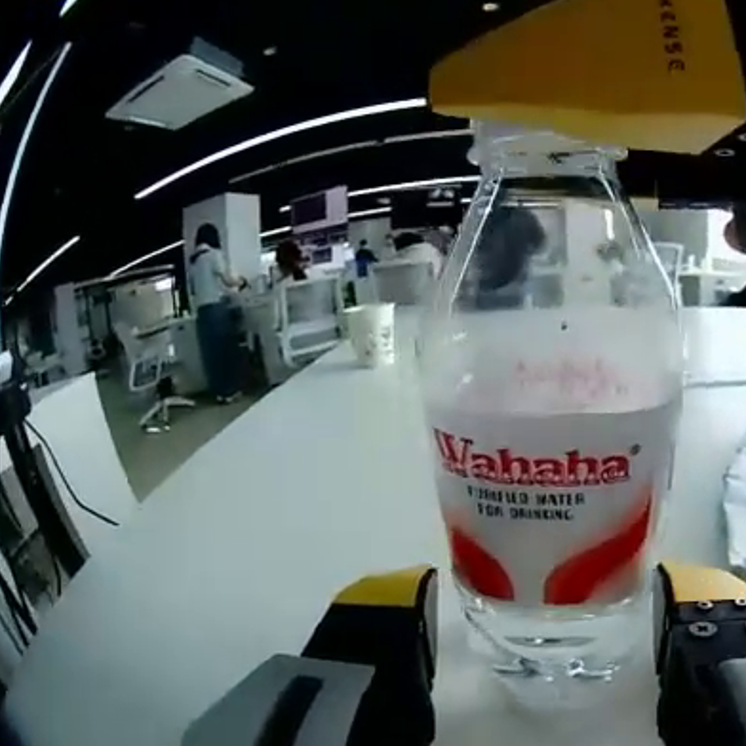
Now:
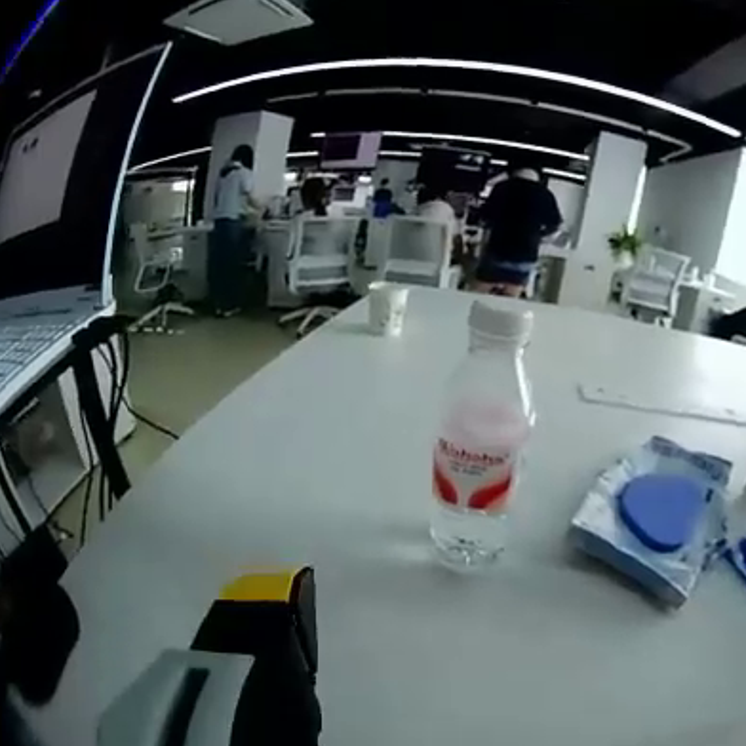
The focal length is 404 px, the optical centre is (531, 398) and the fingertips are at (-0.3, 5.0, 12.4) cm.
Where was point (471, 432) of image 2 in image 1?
[523, 417]
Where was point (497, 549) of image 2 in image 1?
[617, 658]
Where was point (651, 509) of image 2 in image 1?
out of view
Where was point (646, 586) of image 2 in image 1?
out of view
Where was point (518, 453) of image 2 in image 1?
[664, 444]
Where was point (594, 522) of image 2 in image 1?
out of view
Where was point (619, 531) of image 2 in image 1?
out of view
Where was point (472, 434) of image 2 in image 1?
[529, 421]
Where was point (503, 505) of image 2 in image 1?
[629, 577]
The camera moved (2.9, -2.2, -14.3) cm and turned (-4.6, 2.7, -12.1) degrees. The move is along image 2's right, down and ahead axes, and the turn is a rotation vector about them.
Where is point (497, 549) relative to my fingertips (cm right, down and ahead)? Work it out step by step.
Match in image 1: (617, 658)
Lens distortion: too large to triangulate
Depth ≈ 25.6 cm
Right of the camera ≈ -2.3 cm
Down from the camera ≈ 10.0 cm
Offset = (right, down, depth) - fingertips = (-2.3, 10.0, 25.6) - (-0.3, 5.0, 12.4) = (-2.0, 5.0, 13.2) cm
Between the fingers? no
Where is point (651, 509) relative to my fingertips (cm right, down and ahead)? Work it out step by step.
Match in image 1: out of view, so can't triangulate
Depth ≈ 33.6 cm
Right of the camera ≈ 10.6 cm
Down from the camera ≈ 9.7 cm
Offset = (right, down, depth) - fingertips = (10.6, 9.7, 33.6) - (-0.3, 5.0, 12.4) = (10.9, 4.7, 21.2) cm
Between the fingers? no
